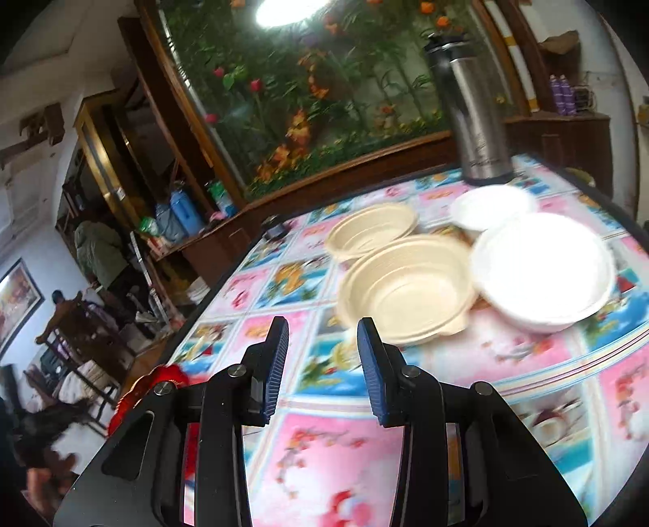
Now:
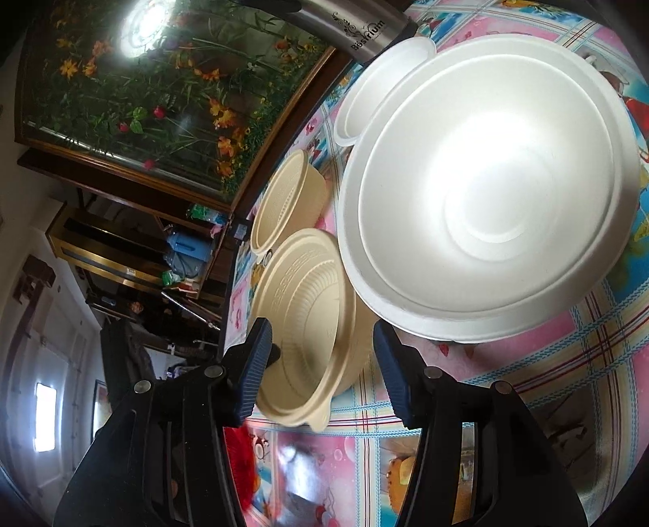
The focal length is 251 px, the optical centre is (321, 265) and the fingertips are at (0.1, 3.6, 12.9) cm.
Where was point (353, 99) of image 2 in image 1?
[461, 200]
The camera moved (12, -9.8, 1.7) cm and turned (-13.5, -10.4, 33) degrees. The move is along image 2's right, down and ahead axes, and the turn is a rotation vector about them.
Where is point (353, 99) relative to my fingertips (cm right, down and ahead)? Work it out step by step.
Match in image 1: (461, 200)
Lens distortion: too large to triangulate
Depth by eye ≈ 21.5 cm
Right of the camera ≈ 3.3 cm
Down from the camera ≈ -17.1 cm
From the fingertips = (right, down, depth) − fingertips = (3.3, -17.1, 21.5) − (0.1, 3.6, 12.9) = (3.2, -20.7, 8.6) cm
Would closing now pinch that exact spot? no
